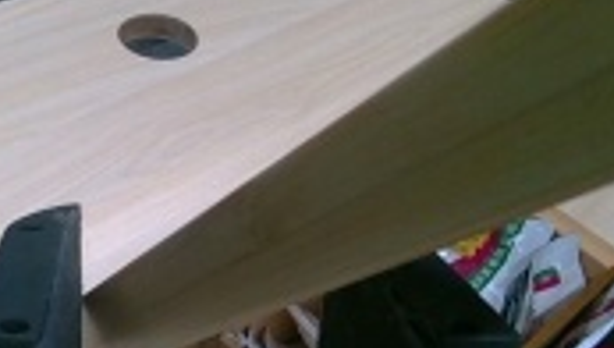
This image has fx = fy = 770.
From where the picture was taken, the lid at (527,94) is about 5cm away.
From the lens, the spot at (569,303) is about 29cm away.
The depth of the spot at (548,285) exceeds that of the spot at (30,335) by 23cm.
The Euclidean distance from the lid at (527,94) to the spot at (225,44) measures 45cm.
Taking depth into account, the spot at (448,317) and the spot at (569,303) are 23cm apart.
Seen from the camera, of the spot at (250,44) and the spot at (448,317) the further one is the spot at (250,44).
